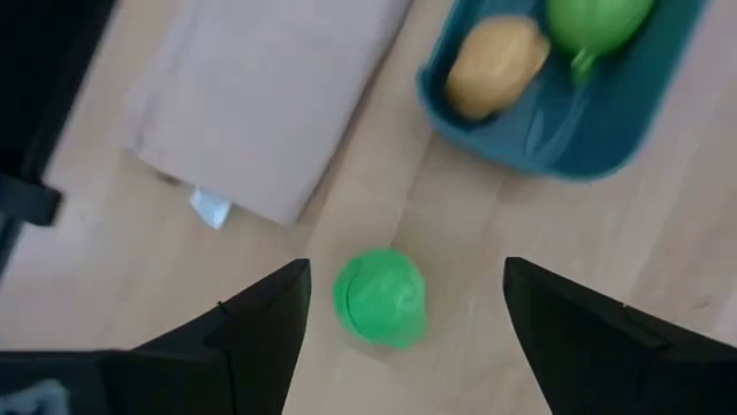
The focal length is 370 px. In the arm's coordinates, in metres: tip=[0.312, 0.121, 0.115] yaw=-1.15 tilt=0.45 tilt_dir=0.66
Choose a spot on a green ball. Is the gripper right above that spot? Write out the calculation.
Green ball: pixel (380, 283)
Spot straight below the gripper: (408, 256)
Error right in the picture ~ -0.013 m
Error up in the picture ~ -0.012 m
Picture right, in the arm's axes = (cos(yaw), sin(yaw)) = (cos(-1.15), sin(-1.15)) = (0.408, -0.913)
Picture up, in the arm's axes = (-sin(yaw), cos(yaw)) = (0.913, 0.408)
Move = error right * picture right + error up * picture up = -0.013 * (0.408, -0.913) + (-0.012) * (0.913, 0.408) = (-0.016, 0.007) m
Target = tip + move = (0.312, 0.121) + (-0.016, 0.007) = (0.296, 0.128) m
Length of the move = sqrt((-0.016)**2 + 0.007**2) = 0.017 m
Lined up (within 0.02 m)? 0.017 < 0.02, so yes
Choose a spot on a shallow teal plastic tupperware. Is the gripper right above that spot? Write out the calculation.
Shallow teal plastic tupperware: pixel (569, 134)
Spot straight below the gripper: (408, 256)
Error right in the picture ~ 0.091 m
Error up in the picture ~ 0.068 m
Picture right, in the arm's axes = (cos(yaw), sin(yaw)) = (cos(-1.15), sin(-1.15)) = (0.408, -0.913)
Picture up, in the arm's axes = (-sin(yaw), cos(yaw)) = (0.913, 0.408)
Move = error right * picture right + error up * picture up = 0.091 * (0.408, -0.913) + 0.068 * (0.913, 0.408) = (0.099, -0.055) m
Target = tip + move = (0.312, 0.121) + (0.099, -0.055) = (0.411, 0.066) m
Length of the move = sqrt(0.099**2 + (-0.055)**2) = 0.113 m
Lined up (within 0.02 m)? 0.113 >= 0.02, so no
